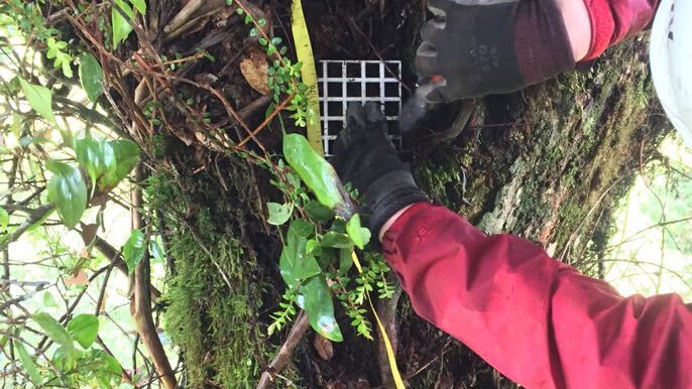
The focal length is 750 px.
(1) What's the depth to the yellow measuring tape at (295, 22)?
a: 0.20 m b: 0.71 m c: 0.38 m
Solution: b
